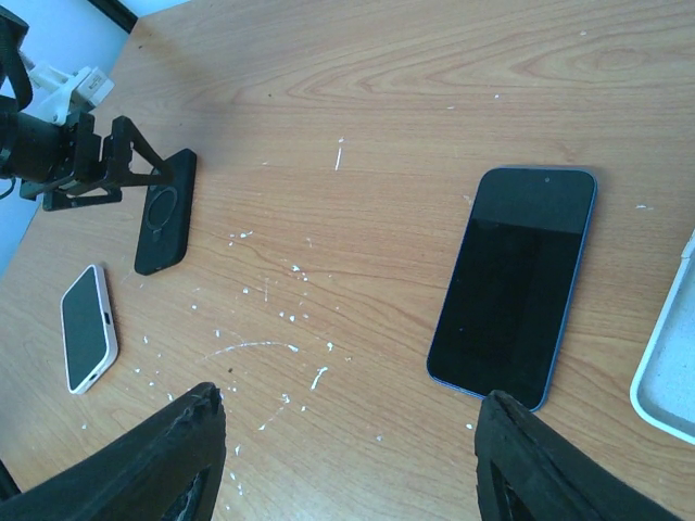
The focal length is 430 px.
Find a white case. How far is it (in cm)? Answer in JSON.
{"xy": [110, 331], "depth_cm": 46.0}
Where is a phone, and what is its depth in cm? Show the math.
Location: (503, 319)
Edges: (482, 396), (541, 167)
Apparent size = sqrt((541 - 482)^2 + (396 - 167)^2) = 236 px
Actual size ≈ 14.7 cm
Distance = focal length * actual size / apparent size = 430 * 14.7 / 236 = 26.8 cm
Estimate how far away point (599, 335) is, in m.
0.227
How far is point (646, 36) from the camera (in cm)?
27.1
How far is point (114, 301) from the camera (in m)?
0.493
